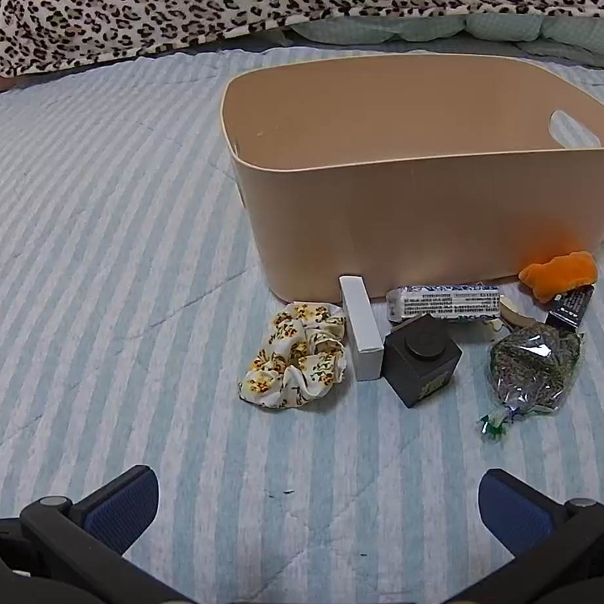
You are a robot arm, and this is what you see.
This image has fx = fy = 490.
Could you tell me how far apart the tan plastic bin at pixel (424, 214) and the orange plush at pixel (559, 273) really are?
10.9 centimetres.
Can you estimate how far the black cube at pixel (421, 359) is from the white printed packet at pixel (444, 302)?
4.3 centimetres.
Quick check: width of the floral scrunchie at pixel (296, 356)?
5.1 centimetres.
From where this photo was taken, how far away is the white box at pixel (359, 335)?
27.5 centimetres.
